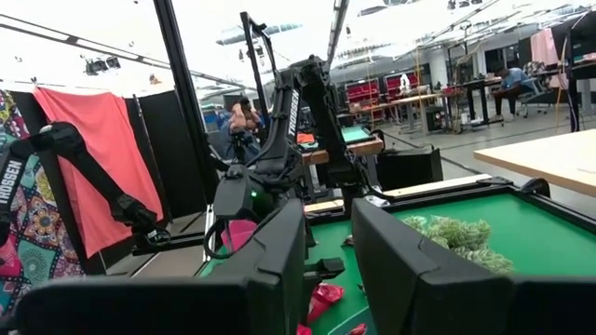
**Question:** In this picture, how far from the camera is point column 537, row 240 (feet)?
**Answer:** 1.6

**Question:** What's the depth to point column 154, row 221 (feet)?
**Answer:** 3.0

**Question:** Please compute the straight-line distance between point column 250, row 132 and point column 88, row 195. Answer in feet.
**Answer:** 5.3

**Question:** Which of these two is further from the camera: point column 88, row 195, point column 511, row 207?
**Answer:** point column 88, row 195

